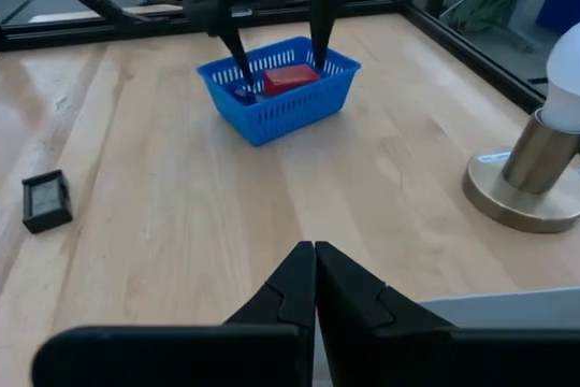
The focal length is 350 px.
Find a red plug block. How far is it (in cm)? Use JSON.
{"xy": [290, 76], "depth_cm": 38.9}
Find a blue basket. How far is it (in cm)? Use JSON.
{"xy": [263, 119], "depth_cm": 35.2}
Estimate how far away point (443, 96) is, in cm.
43.8
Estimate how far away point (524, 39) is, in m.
2.380
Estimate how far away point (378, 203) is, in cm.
31.2
